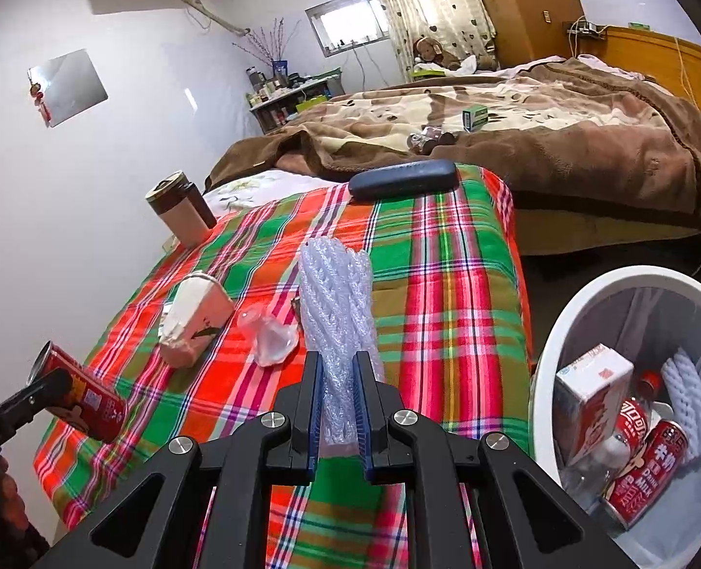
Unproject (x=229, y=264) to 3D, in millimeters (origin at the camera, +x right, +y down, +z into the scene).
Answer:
(-164, -27, 384)

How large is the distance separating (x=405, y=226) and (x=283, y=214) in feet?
0.718

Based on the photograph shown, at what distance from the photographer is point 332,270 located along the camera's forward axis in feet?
0.489

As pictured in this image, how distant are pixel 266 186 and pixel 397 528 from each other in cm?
81.8

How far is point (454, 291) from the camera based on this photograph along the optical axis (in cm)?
22.3

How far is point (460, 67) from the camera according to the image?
176.2 cm

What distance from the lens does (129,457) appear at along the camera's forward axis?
0.618 ft

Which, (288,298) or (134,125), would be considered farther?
(134,125)

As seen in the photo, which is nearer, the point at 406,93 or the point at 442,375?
the point at 442,375

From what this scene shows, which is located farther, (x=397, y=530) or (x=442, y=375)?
(x=442, y=375)

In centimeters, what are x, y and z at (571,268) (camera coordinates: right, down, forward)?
(67.2, -5.0, 72.5)

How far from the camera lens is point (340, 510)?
13.2 cm

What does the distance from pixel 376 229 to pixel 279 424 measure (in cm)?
27.8

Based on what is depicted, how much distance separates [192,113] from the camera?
1.521m

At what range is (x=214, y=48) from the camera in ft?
5.372

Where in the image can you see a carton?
(592, 387)

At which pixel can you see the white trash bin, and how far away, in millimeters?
[553,353], 155 millimeters

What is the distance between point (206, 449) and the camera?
64mm

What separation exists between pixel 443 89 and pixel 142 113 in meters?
1.590
